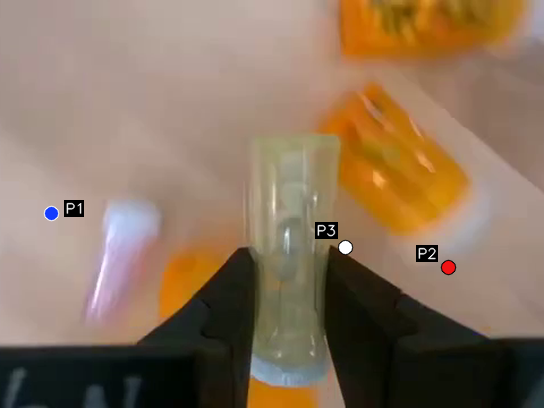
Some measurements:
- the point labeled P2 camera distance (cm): 19
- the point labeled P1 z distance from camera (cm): 19
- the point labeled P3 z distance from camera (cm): 19
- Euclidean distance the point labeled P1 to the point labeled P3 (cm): 15
